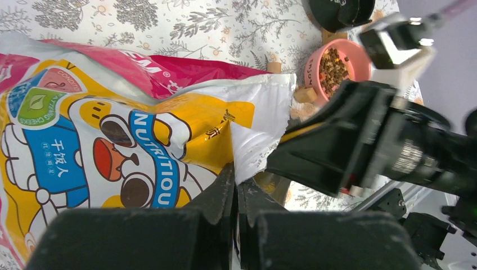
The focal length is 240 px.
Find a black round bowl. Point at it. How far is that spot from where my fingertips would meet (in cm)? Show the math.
Where the fingertips would meet: pixel (236, 168), depth ≈ 14.9 cm
Black round bowl: pixel (340, 15), depth ≈ 43.9 cm
Forward = object depth − fingertip depth = 43.9 − 14.9 = 29.0 cm
Right of the fingertips ≈ 18.7 cm
Down from the fingertips ≈ -24.2 cm
Total distance = √(forward² + right² + down²) = √(29.0² + 18.7² + (-24.2)²) = 42.1 cm
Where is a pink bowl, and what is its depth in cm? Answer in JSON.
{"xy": [350, 50], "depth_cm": 45.3}
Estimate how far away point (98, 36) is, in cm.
33.5
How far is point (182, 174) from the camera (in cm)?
17.1
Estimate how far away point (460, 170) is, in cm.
20.2
